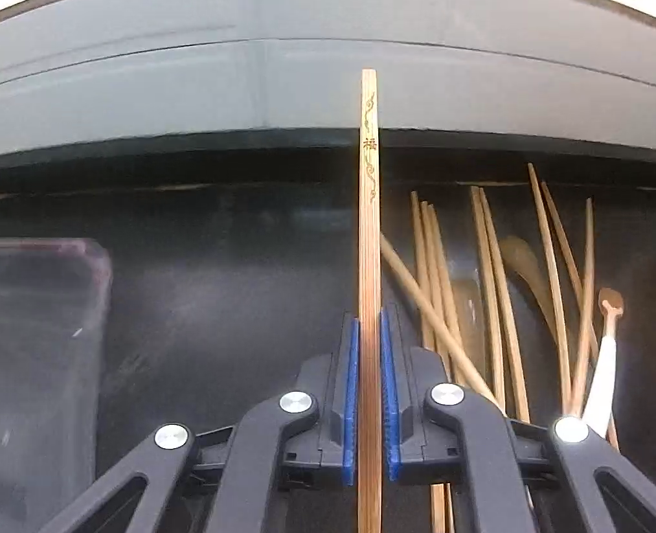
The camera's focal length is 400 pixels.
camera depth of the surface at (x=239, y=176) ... 11.2 inches.
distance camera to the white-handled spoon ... 9.0 inches.
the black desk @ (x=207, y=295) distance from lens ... 10.5 inches.
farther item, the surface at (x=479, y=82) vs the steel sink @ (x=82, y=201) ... Not in the image.
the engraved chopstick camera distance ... 5.3 inches.
